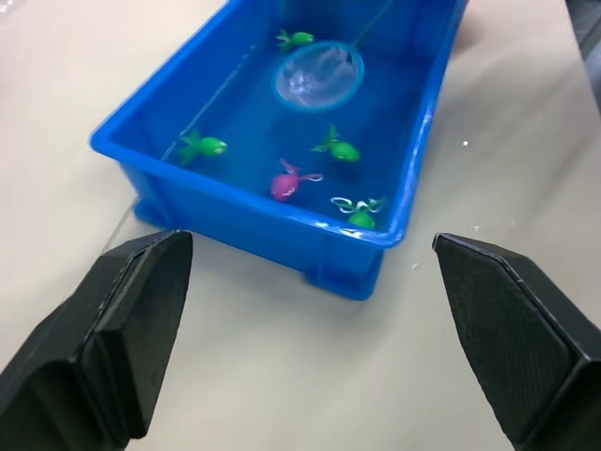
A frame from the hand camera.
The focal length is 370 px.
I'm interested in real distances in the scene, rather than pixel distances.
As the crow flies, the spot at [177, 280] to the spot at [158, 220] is 17.0 centimeters.
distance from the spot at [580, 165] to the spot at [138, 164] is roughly 31.3 centimeters
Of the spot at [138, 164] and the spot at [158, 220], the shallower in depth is the spot at [138, 164].
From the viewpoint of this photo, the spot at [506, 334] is 7.0 centimeters away.
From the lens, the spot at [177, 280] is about 8.6 centimeters away.
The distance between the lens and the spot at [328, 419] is 18.5 centimeters.
